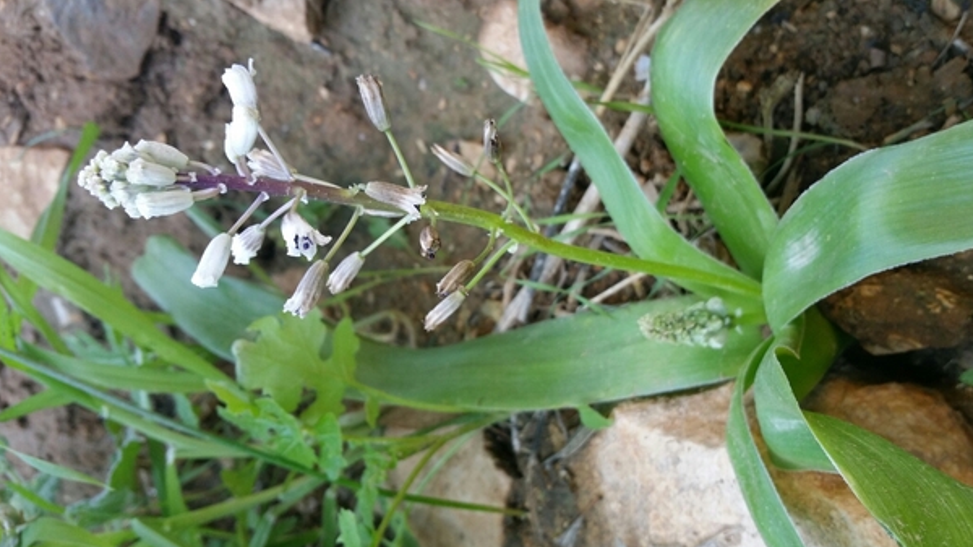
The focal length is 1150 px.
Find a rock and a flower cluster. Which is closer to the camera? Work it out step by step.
Rock: pixel (459, 482), depth ≈ 50.0 cm
Flower cluster: pixel (271, 180), depth ≈ 30.3 cm
Comparison: 30.3 < 50.0
Closer to the camera: flower cluster
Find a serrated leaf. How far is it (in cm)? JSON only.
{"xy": [299, 362], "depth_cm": 41.1}
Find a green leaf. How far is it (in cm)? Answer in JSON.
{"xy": [555, 366], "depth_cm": 42.7}
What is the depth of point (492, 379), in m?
0.438
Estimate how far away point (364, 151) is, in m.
0.523
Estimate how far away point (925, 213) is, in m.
0.323
